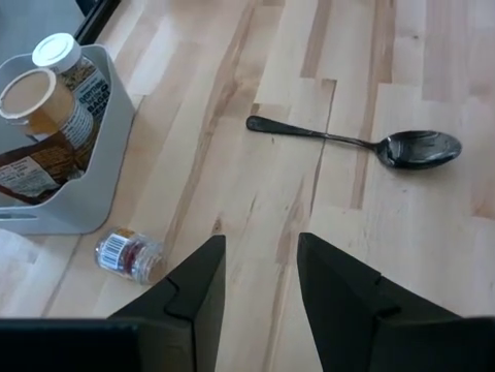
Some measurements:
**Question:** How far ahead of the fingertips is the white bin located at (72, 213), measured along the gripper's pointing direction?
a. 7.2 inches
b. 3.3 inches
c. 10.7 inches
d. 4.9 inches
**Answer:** a

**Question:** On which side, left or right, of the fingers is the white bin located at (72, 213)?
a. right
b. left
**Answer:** b

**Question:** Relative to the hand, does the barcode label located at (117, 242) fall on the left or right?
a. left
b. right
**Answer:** a

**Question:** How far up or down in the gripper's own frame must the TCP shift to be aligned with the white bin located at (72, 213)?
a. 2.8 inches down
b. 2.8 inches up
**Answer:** a

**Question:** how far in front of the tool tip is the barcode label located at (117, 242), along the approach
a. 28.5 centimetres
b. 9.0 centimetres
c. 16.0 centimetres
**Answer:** c

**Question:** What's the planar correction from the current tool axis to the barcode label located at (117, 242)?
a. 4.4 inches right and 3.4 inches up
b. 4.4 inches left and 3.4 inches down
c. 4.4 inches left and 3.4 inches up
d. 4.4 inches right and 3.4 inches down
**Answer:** b

